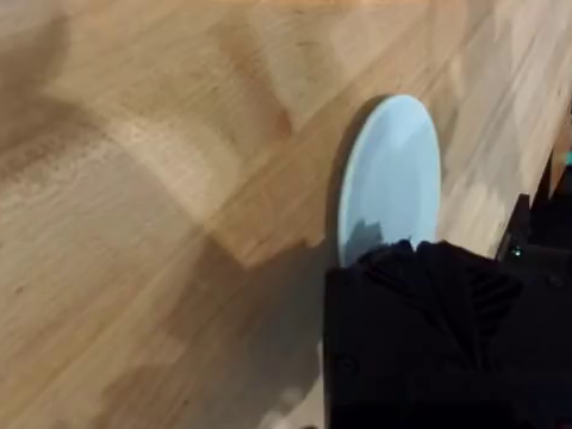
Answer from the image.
I want to know how far the point at <135, 329> is from the camera. Use inches.
Roughly 4.7 inches.
Does the point at <443, 370> fall at a range of less than 3 inches from the camera? Return a boolean.
False
How far back from the lens is the blue plate near <390, 179>, in inches?
Roughly 8.7 inches.
From this vantage point, how far off is the point at <314, 383>, in inches?
Roughly 7.7 inches.
Which sits closer to the camera, the point at <123, 215> or the point at <314, 229>, in this frame?
The point at <123, 215>.
The point at <277, 346> — depth, in inches?
Roughly 6.7 inches.
How far away from the viewer does the point at <216, 73> sit, in inches?
Roughly 5.2 inches.
